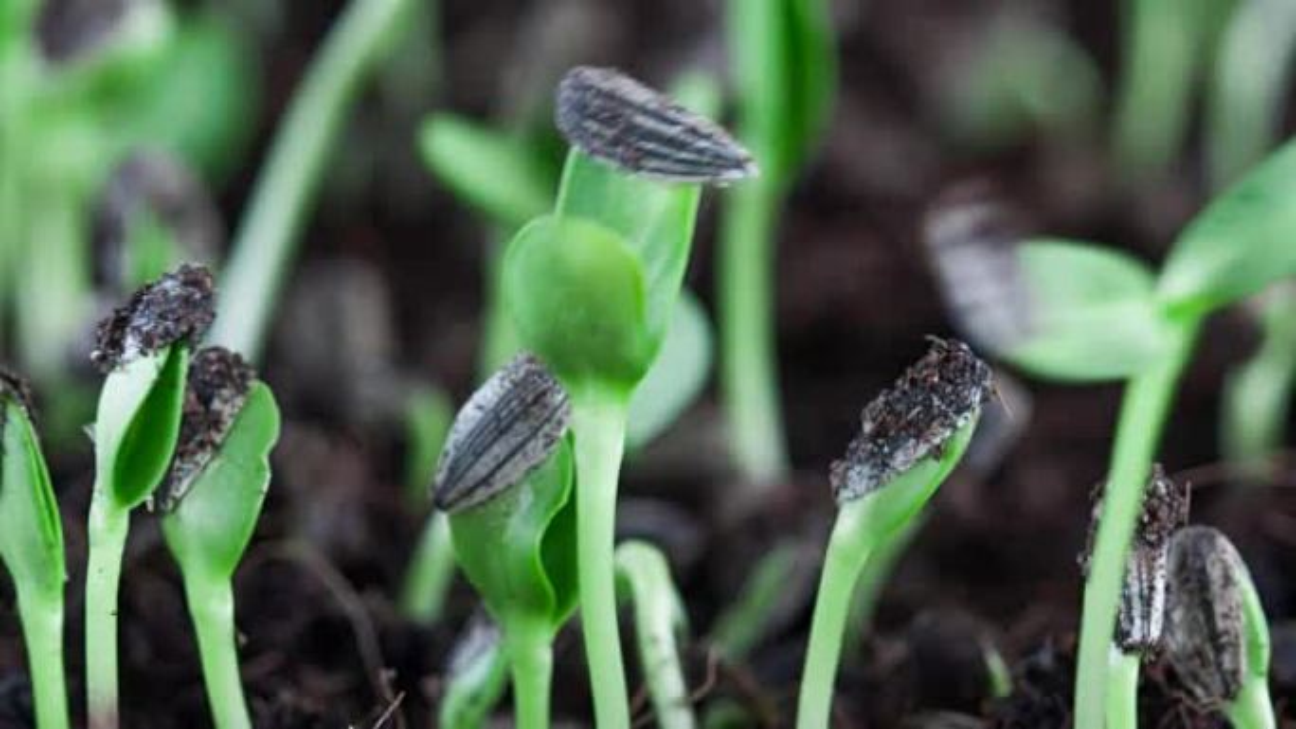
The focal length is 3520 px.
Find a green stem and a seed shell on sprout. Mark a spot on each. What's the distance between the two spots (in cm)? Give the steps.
Green stem: pixel (749, 332), depth: about 28.3 cm
Seed shell on sprout: pixel (645, 129), depth: about 19.5 cm
Offset across the image: about 1.3 cm
Depth offset = 28.3 - 19.5 = 8.8 cm
Total distance = sqrt(offset across the image^2 + depth offset^2) = sqrt(1.3^2 + 8.8^2) = 8.9 cm
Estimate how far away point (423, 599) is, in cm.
25.3
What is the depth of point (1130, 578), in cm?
20.0
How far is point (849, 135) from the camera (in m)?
0.371
